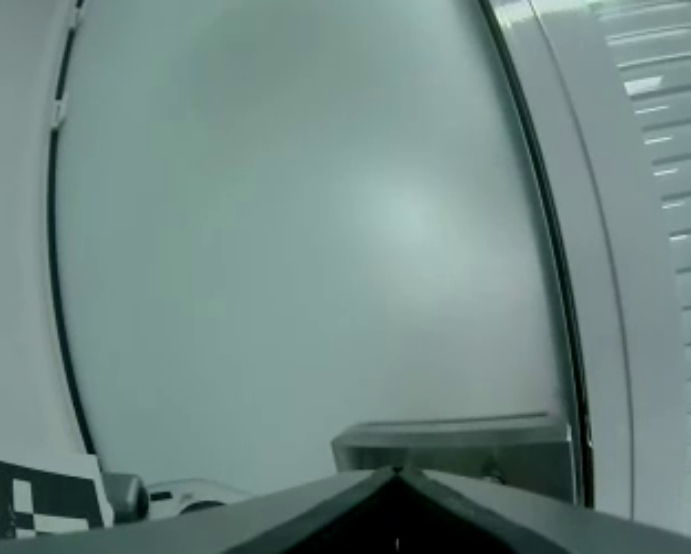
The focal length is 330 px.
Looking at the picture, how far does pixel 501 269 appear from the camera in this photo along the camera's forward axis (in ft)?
0.615

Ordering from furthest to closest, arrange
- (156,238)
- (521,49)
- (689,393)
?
1. (156,238)
2. (521,49)
3. (689,393)

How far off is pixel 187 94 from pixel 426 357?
38.8cm

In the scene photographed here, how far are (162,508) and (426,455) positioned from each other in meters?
0.177

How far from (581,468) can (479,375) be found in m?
0.087

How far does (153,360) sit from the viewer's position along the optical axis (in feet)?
1.343

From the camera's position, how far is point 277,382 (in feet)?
0.945

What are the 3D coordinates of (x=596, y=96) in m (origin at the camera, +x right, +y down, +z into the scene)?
(0.132, -0.103, 0.139)

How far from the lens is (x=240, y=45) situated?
311 millimetres

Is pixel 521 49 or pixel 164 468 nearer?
pixel 521 49

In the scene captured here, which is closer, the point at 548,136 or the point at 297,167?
the point at 548,136

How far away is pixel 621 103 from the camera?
0.437 feet

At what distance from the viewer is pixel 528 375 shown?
0.179 metres

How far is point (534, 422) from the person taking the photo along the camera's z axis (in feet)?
0.570

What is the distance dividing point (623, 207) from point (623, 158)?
0.088 feet

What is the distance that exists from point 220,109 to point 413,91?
0.209 metres

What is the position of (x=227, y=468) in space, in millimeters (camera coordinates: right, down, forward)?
(-140, 213, 342)

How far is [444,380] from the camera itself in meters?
0.208

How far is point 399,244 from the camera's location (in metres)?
0.223

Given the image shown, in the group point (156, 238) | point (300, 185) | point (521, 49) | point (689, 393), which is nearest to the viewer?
point (689, 393)

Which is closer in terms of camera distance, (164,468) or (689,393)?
(689,393)

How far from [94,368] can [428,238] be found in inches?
25.82

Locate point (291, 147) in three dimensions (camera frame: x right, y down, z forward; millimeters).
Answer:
(-47, -107, 273)
